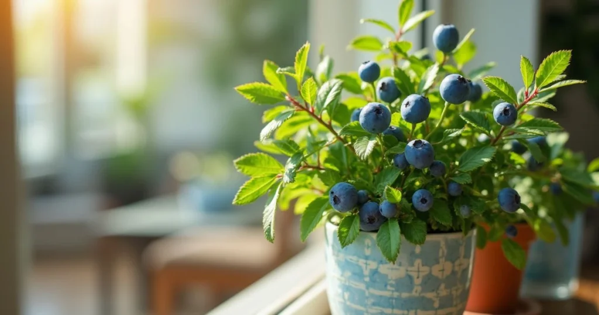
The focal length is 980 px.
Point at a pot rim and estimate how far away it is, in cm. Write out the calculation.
Location: (428, 235)
Edge pixels: (325, 224), (470, 235)
Size in pixels = sqrt((470 - 325)^2 + (235 - 224)^2) = 145 px
Real size: about 9.2 cm
Depth = focal length * real size / size in pixels = 980 * 9.2 / 145 = 62.2 cm
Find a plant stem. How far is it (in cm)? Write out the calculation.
Location: (319, 120)
Edge pixels: (287, 95), (355, 150)
Size in pixels = sqrt((355 - 287)^2 + (150 - 95)^2) = 87 px
Real size: about 5.4 cm
Depth = focal length * real size / size in pixels = 980 * 5.4 / 87 = 60.8 cm
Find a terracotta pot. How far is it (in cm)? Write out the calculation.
Location: (497, 277)
Edge pixels: (482, 312), (520, 223)
Size in pixels = sqrt((520 - 482)^2 + (312 - 223)^2) = 97 px
Real size: about 7.5 cm
Depth = focal length * real size / size in pixels = 980 * 7.5 / 97 = 75.8 cm
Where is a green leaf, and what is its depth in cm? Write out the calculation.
Location: (271, 213)
Edge pixels: (267, 239), (279, 183)
Size in pixels = sqrt((279 - 267)^2 + (239 - 183)^2) = 57 px
Real size: about 3.4 cm
Depth = focal length * real size / size in pixels = 980 * 3.4 / 57 = 58.5 cm
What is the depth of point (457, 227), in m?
0.64
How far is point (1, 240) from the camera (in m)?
0.77
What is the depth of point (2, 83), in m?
0.77
